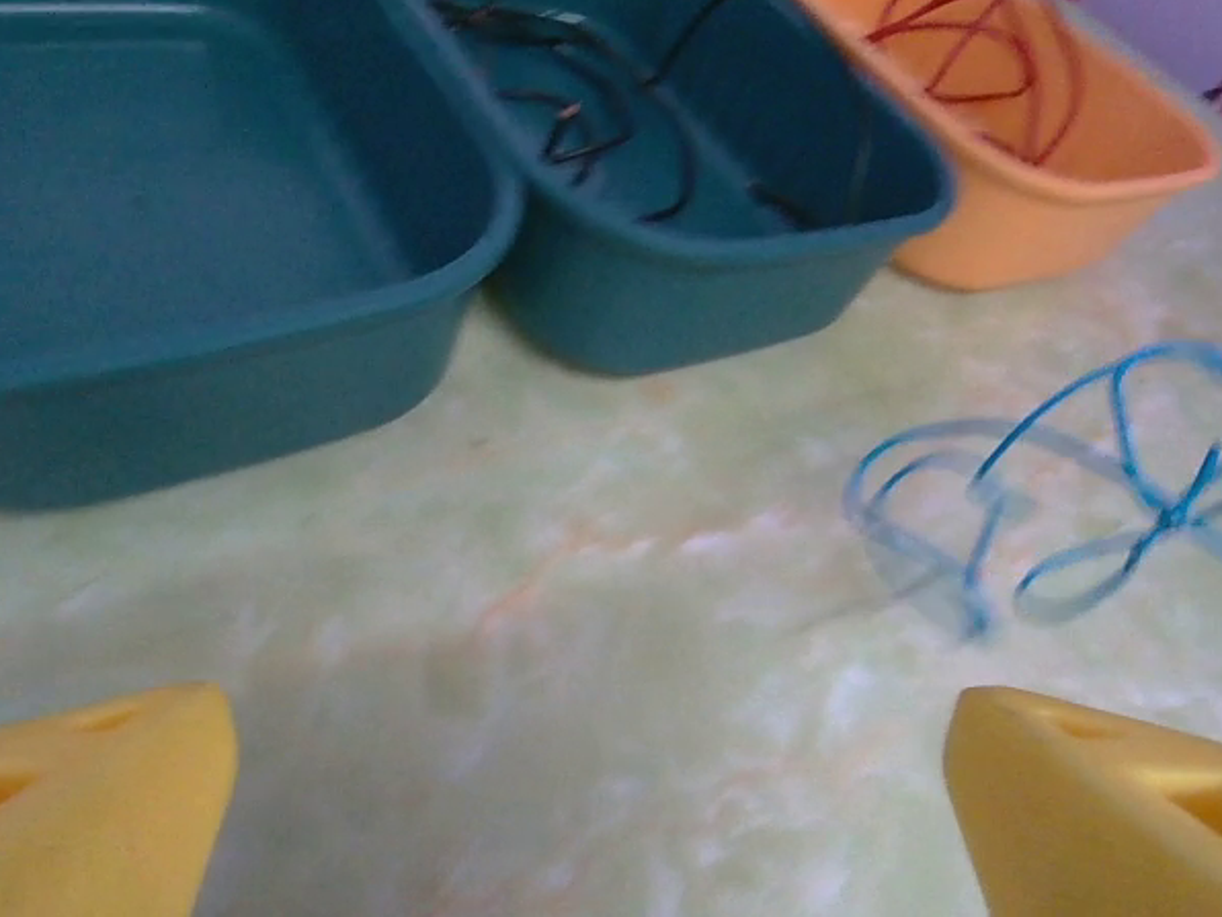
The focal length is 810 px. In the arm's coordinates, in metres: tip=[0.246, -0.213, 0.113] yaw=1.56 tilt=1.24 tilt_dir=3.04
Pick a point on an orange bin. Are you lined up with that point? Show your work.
Orange bin: at (991, 241)
Spot straight below the gripper: (470, 864)
Error right in the picture ≈ 0.175 m
Error up in the picture ≈ 0.223 m
Picture right, in the arm's axes = (cos(yaw), sin(yaw)) = (cos(1.56), sin(1.56)) = (0.011, 1.000)
Picture up, in the arm's axes = (-sin(yaw), cos(yaw)) = (-1.000, 0.011)
Move = error right × picture right + error up × picture up = 0.175 × (0.011, 1.000) + 0.223 × (-1.000, 0.011) = (-0.221, 0.177) m
Goal = tip + move = (0.246, -0.213) + (-0.221, 0.177) = (0.025, -0.036) m
Distance to move = √((-0.221)² + 0.177²) = 0.283 m
Lined up (within 0.02 m)? 0.283 ≥ 0.02, so no
